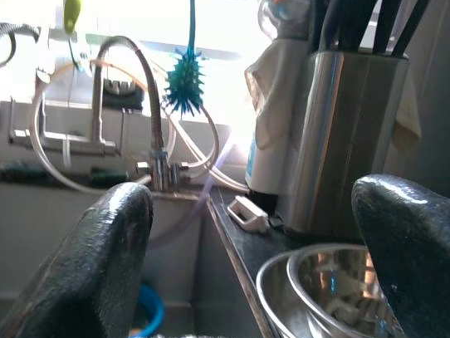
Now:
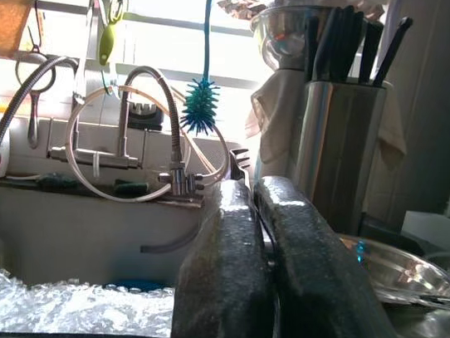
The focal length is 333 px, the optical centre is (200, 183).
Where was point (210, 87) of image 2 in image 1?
[196, 60]
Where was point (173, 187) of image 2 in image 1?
[155, 180]
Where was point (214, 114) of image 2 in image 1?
[201, 92]
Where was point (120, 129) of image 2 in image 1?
[94, 110]
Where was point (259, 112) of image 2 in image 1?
[254, 89]
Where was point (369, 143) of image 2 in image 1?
[386, 125]
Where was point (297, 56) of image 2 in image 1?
[299, 22]
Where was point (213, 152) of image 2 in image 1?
[202, 136]
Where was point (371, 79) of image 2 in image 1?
[389, 49]
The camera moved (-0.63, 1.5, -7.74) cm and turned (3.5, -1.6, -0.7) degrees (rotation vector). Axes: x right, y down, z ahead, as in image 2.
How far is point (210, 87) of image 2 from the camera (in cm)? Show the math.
Match in image 1: (196, 60)
Lens distortion: small
Corrected for the turn = (196, 60) rotated by (-3.5, 1.6, 0.7) degrees = (207, 83)
Parallax in y = 83 - 87 = -4 px, too small to triangulate
Estimated depth ≈ 53.8 cm
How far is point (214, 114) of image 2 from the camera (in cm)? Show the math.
Match in image 1: (201, 92)
Lens distortion: small
Corrected for the turn = (201, 92) rotated by (-3.5, 1.6, 0.7) degrees = (211, 114)
Parallax in x = 211 - 214 = -3 px, too small to triangulate
Estimated depth ≈ 52.9 cm
